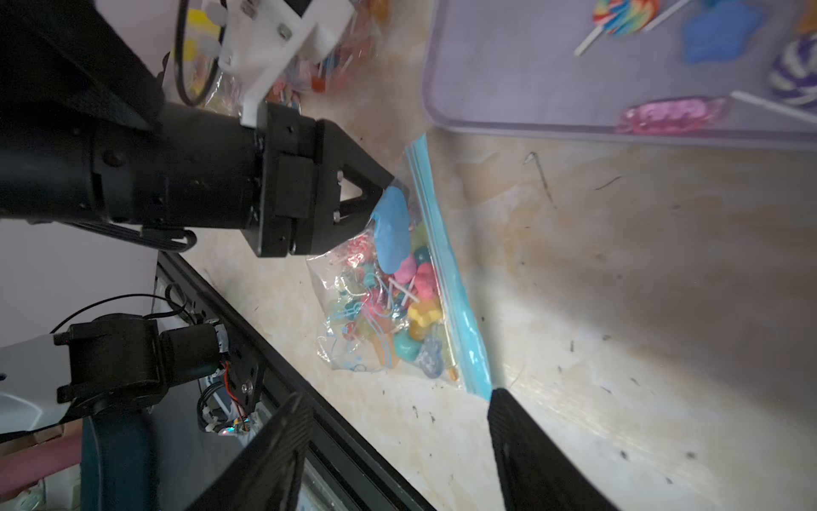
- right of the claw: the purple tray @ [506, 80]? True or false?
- true
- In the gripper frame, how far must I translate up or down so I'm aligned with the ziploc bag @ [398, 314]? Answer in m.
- down 0.055 m
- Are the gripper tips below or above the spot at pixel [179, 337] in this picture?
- below
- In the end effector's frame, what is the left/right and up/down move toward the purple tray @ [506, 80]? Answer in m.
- right 0.068 m / up 0.095 m
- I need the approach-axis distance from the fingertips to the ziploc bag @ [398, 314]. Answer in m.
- 0.115 m
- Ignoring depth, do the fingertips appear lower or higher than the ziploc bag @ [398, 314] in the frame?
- lower
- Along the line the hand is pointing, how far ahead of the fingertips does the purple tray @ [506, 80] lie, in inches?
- 5.9 in
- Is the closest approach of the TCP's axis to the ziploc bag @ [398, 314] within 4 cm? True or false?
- false
